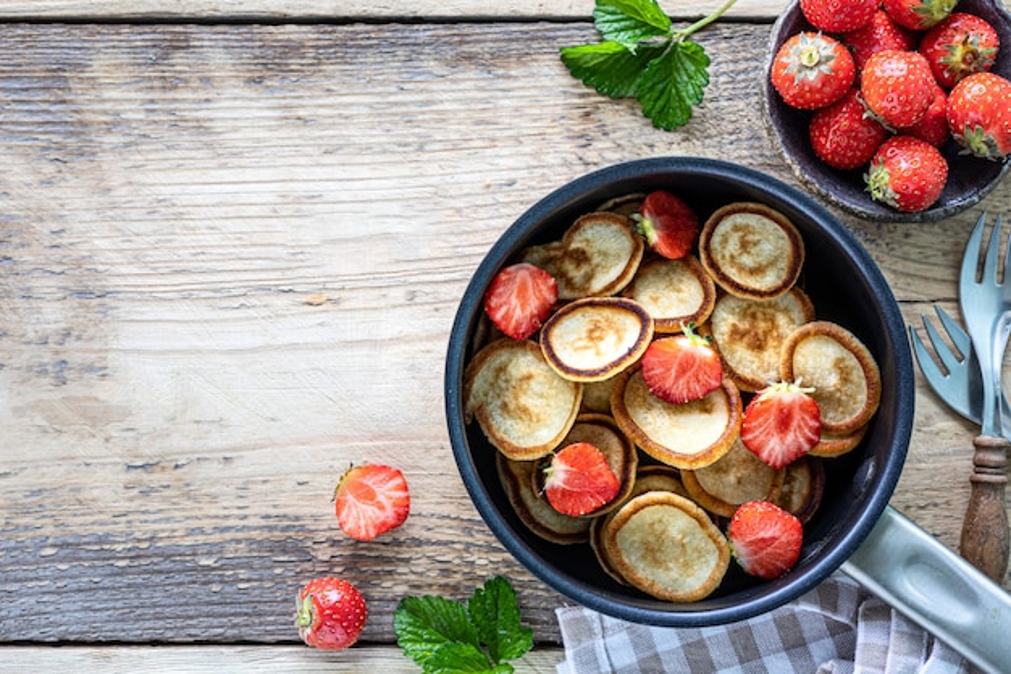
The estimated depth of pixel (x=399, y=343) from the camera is 83.8 cm.
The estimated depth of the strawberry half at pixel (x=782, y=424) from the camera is 75.9 cm.
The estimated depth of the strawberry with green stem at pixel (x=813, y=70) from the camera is 79.2 cm.
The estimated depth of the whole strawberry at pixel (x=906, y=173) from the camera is 78.8 cm.
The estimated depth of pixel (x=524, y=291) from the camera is 77.0 cm.
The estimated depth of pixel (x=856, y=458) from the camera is 78.6 cm.
